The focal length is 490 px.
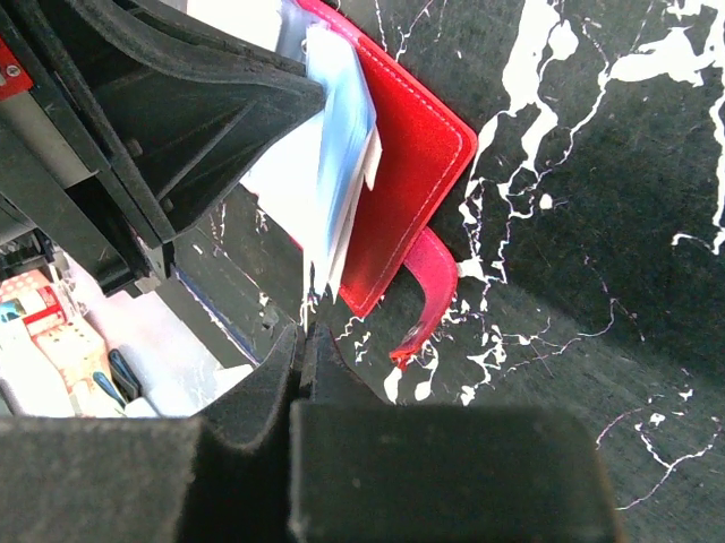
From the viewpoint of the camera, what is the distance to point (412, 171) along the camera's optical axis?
176 mm

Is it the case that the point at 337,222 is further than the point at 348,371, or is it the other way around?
the point at 337,222

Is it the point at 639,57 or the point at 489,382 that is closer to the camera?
the point at 639,57

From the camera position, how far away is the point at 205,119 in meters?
0.15

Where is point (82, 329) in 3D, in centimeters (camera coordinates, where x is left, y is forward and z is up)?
(43.5, 73.2, -9.1)

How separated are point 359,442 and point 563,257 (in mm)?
136

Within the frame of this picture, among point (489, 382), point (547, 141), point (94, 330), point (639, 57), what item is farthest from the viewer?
point (94, 330)

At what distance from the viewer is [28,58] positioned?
87mm

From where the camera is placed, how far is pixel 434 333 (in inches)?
8.07

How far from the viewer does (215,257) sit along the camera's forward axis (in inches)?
12.93

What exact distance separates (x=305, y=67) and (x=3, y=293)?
71.5 cm

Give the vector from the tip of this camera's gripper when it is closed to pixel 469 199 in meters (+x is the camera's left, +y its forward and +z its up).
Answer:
(-0.053, 0.019, 0.043)

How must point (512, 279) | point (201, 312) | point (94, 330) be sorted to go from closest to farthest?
1. point (512, 279)
2. point (201, 312)
3. point (94, 330)

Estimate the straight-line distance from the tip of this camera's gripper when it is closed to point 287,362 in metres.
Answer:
0.04

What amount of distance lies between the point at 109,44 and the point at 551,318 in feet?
0.49

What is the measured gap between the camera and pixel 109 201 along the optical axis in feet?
0.44

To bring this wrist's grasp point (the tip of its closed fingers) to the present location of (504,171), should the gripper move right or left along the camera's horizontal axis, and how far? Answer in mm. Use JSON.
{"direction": "right", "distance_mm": 61}

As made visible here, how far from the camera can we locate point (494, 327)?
0.596 feet

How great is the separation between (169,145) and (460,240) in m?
0.10

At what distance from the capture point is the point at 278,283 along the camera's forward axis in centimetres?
28.0

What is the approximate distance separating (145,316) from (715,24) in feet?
1.70

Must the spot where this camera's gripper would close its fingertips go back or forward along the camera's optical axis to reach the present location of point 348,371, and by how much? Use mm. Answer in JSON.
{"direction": "back", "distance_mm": 46}

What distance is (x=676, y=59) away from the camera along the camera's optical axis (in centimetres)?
11.4

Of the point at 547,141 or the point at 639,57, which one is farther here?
the point at 547,141

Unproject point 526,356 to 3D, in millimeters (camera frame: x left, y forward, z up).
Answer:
(-58, 177, -30)

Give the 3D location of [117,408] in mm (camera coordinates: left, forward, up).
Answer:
(367, 708, -206)

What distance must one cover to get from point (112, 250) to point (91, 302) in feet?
2.11
